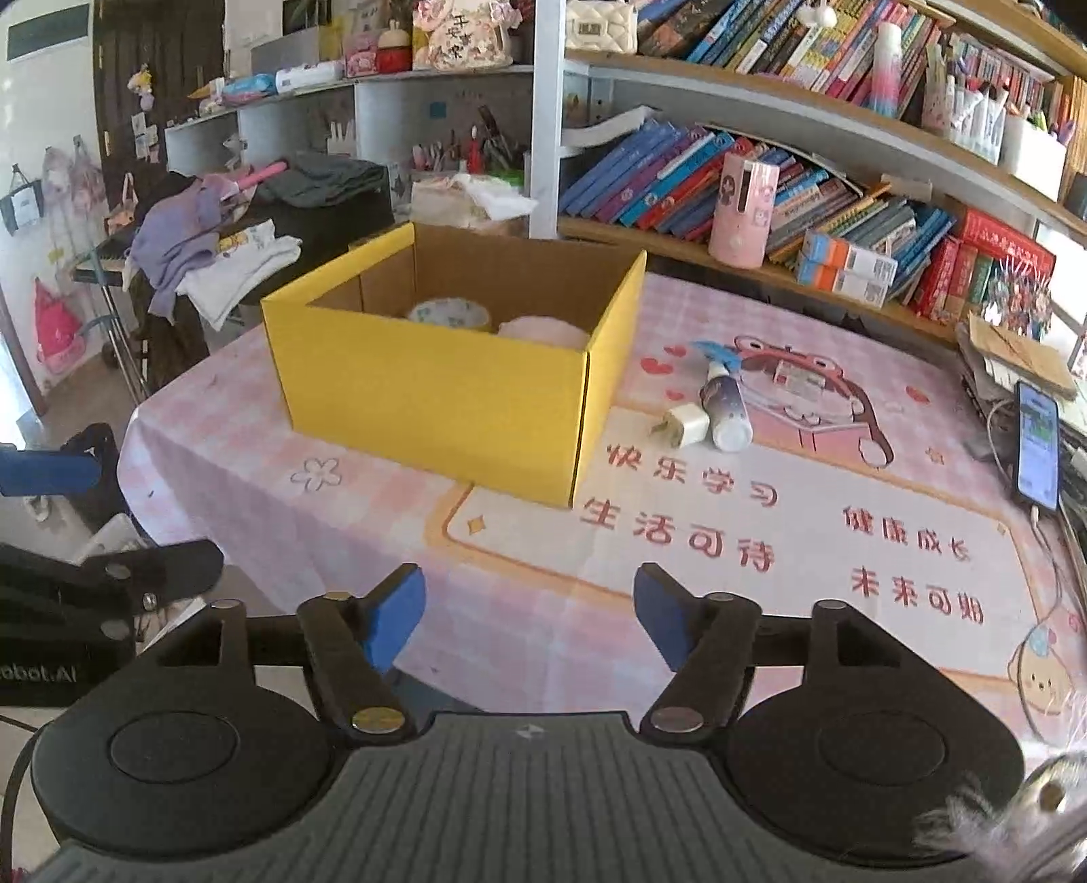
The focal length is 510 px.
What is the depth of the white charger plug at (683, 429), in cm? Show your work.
Real size ≈ 3.2 cm
Edges: (676, 406), (688, 445)
Size in the image = √((688 − 676)² + (445 − 406)²) = 41 px
Depth = focal length × real size ÷ size in the image = 510 × 3.2 ÷ 41 = 39.8 cm
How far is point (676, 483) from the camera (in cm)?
36.3
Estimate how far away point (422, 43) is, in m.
0.644
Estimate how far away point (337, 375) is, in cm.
33.3
